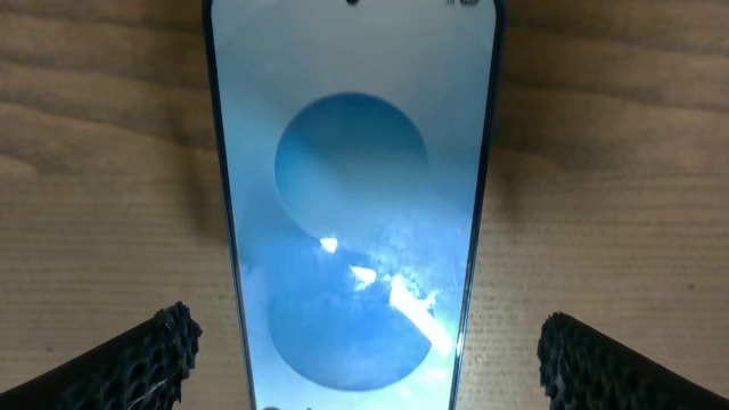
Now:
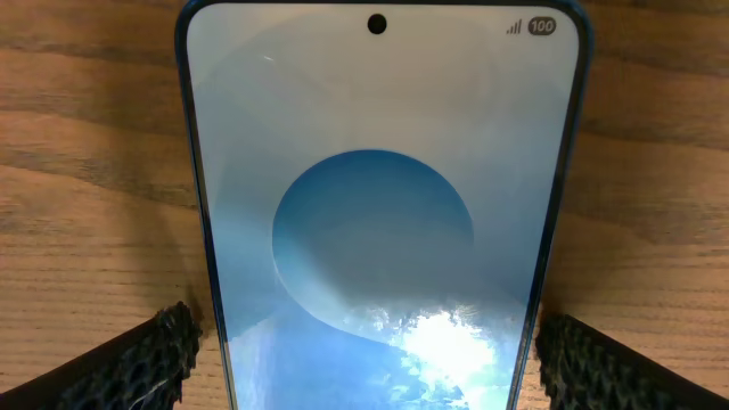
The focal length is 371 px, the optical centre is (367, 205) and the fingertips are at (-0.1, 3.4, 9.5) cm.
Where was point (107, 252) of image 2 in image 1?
[138, 188]
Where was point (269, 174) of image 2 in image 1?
[272, 114]
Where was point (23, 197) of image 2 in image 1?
[70, 143]
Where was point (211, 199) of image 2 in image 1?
[227, 140]
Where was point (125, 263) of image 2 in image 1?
[153, 198]
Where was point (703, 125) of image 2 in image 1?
[594, 77]
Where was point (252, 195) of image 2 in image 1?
[258, 133]
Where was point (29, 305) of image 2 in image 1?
[69, 238]
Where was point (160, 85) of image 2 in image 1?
[188, 49]
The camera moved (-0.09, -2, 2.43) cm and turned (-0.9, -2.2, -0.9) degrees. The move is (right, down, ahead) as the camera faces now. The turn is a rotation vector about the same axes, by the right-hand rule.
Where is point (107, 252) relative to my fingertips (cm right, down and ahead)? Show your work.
Same point in image 1: (138, 188)
Lens distortion: small
With the camera's turn undone = (138, 188) rotated by (0.9, 2.2, 0.9) degrees = (157, 179)
Shift in y = 179 − 252 = -73 px
Pixels from centre = 179 − 205 = -26 px
Depth = (focal length × move down − pixels from centre × move ahead) ÷ shift = (371 × (-2) − (-26) × 2.43) ÷ (-73) = (-742 − (-63.18)) ÷ (-73) = -678.82 ÷ (-73) = 9.3 cm
Right of the camera = (x − centre x) × depth ÷ focal length = (107 − 367) × 9.3 ÷ 371 = -6.5 cm
Down from the camera = (y − centre y) × depth ÷ focal length = (252 − 205) × 9.3 ÷ 371 = 1.2 cm
Offset = (right, down, depth) − fingertips = (-6.5, 1.2, 9.3) − (-0.1, 3.4, 9.5) = (-6.4, -2.2, -0.2) cm
Would closing now pinch that exact spot? no
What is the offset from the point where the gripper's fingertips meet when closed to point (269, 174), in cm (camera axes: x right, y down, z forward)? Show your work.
Same point in image 1: (272, 114)
Lens distortion: small
With the camera's turn undone = (272, 114) rotated by (0.9, 2.2, 0.9) degrees = (288, 107)
Shift in y = 107 − 174 = -67 px
Pixels from centre = 107 − 205 = -98 px
Depth = (focal length × move down − pixels from centre × move ahead) ÷ shift = (371 × (-2) − (-98) × 2.43) ÷ (-67) = (-742 − (-238.14)) ÷ (-67) = -503.86 ÷ (-67) = 7.5 cm
Right of the camera = (x − centre x) × depth ÷ focal length = (269 − 367) × 7.5 ÷ 371 = -2.0 cm
Down from the camera = (y − centre y) × depth ÷ focal length = (174 − 205) × 7.5 ÷ 371 = -0.6 cm
Offset = (right, down, depth) − fingertips = (-2.0, -0.6, 7.5) − (-0.1, 3.4, 9.5) = (-1.9, -4.0, -2.0) cm
Would closing now pinch that exact spot? no
